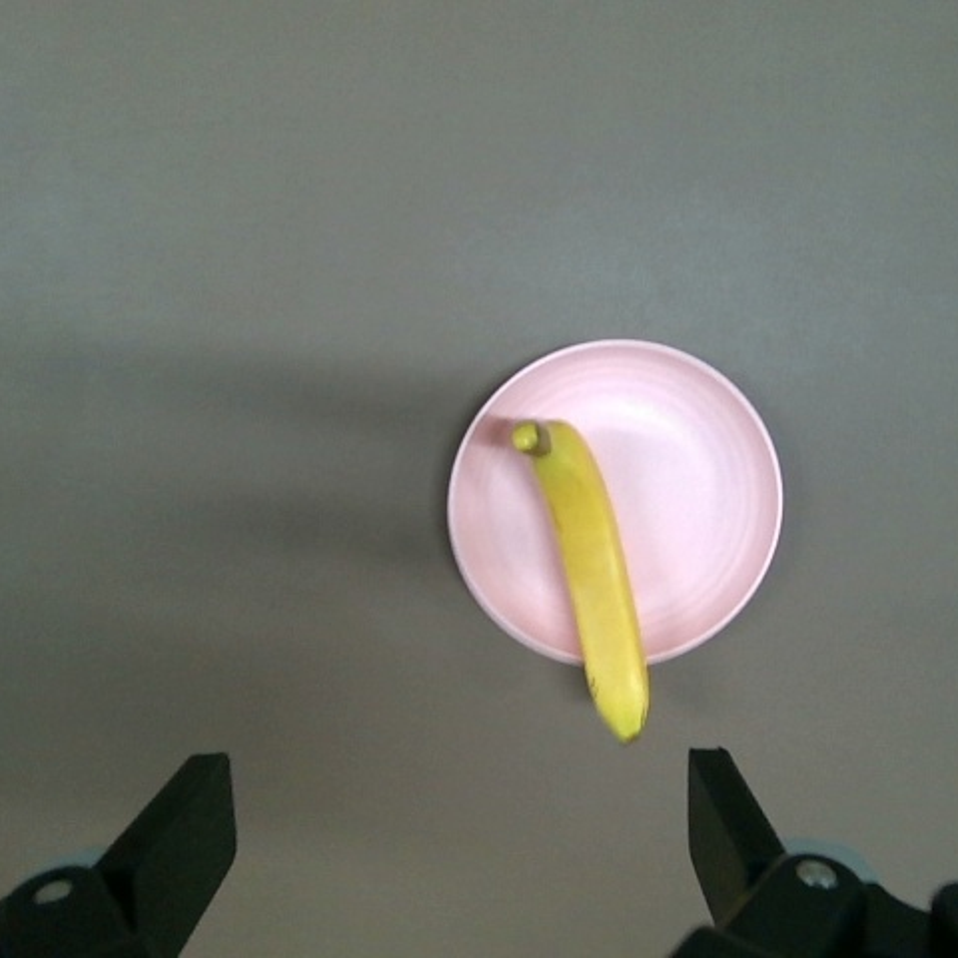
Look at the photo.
Q: What translation, sideways and vertical only, points the jaws at the banana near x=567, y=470? Give it in centimetres. Just the number. Use signs: + is left and up.
A: [-4.4, 3.5]
Q: Does the pink plate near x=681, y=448 appear on the right-hand side relative to the gripper?
A: Yes
Q: What forward distance along the gripper's pointing direction separates the fingertips from the banana? Give it in centimetres. Just the number.
A: 27.1
Q: How far ahead of the fingertips, along the approach axis, is the pink plate? Give it in centimetres. Just the number.
A: 30.6
